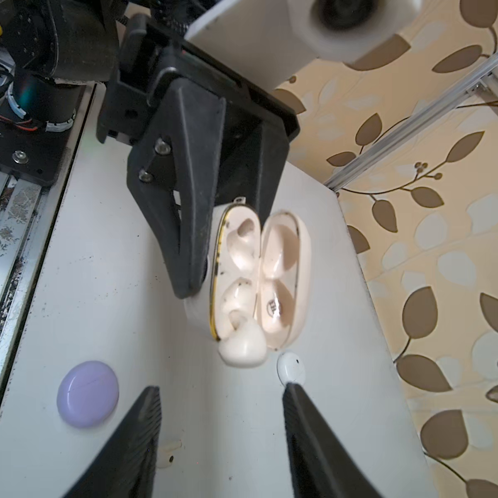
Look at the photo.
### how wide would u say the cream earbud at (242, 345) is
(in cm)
1.8 centimeters.

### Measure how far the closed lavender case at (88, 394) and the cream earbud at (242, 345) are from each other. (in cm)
20.5 centimeters.

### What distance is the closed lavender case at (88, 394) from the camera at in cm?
23.9 centimeters.

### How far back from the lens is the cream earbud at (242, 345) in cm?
10.0 centimeters.

